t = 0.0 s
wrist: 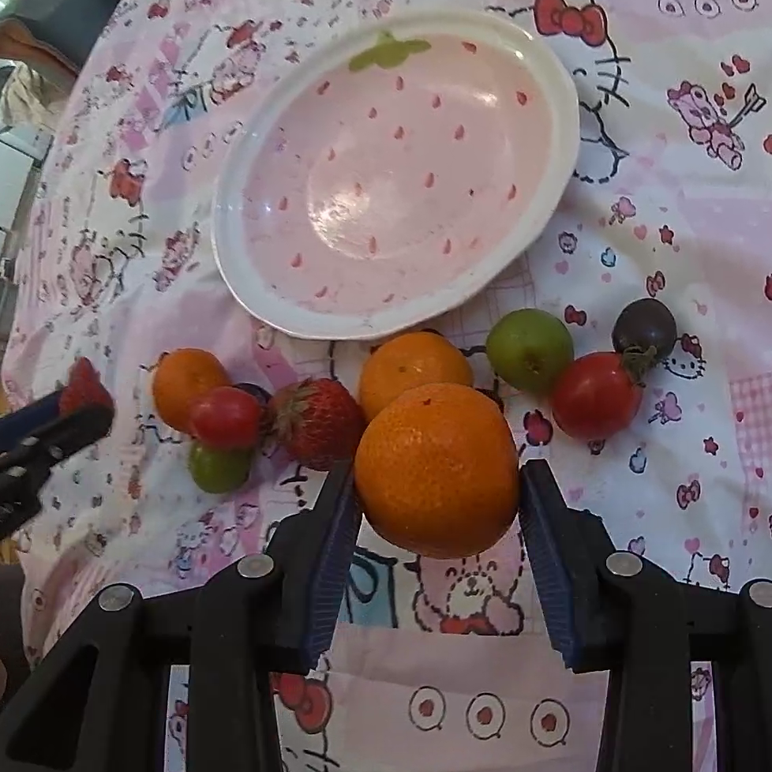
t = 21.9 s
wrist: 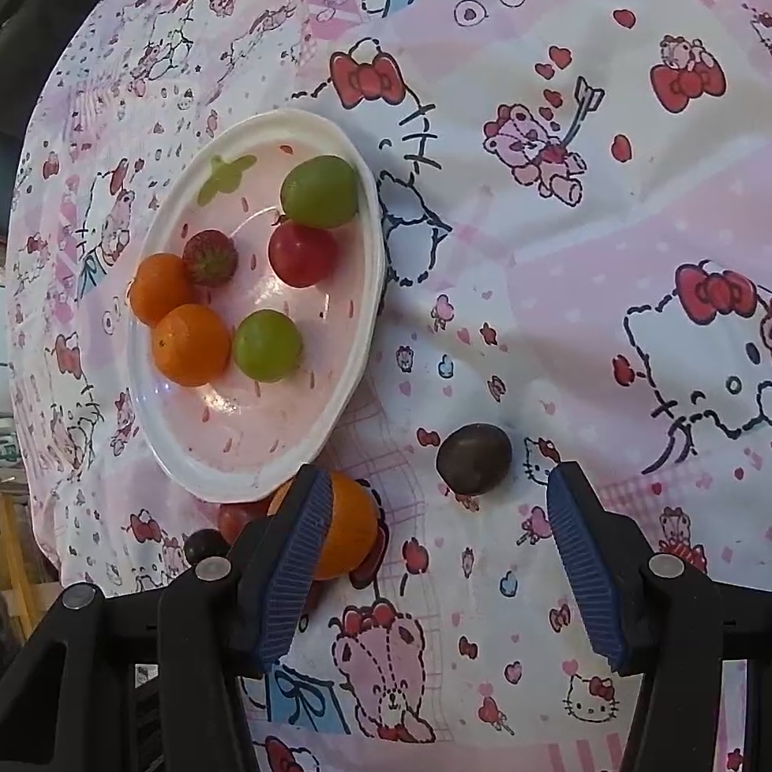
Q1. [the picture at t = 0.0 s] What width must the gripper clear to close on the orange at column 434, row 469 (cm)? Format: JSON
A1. {"answer_cm": 3.7}

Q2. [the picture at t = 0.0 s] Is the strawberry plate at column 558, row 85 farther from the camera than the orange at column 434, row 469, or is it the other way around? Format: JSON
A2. {"answer": "strawberry plate"}

